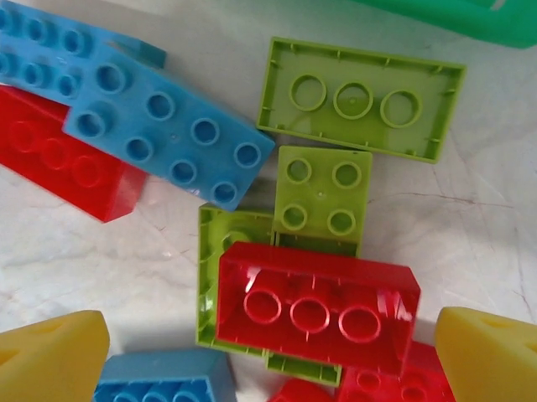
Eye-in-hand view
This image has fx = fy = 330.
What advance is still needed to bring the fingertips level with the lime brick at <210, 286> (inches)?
Around 2 in to go.

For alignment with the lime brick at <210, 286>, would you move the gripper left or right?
Left!

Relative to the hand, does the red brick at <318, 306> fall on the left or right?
From what I can see, right.

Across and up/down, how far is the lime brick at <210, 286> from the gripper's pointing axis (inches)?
It's 1 in to the left and 1 in down.

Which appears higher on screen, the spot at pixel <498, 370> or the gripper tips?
The gripper tips are higher in the image.

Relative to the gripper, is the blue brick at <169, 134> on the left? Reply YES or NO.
YES

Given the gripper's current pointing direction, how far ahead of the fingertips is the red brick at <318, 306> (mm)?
Approximately 15 mm.

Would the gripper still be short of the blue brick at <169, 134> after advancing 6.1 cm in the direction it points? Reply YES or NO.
NO

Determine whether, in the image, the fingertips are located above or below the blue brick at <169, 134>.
The fingertips appear below the blue brick at <169, 134> in the image.

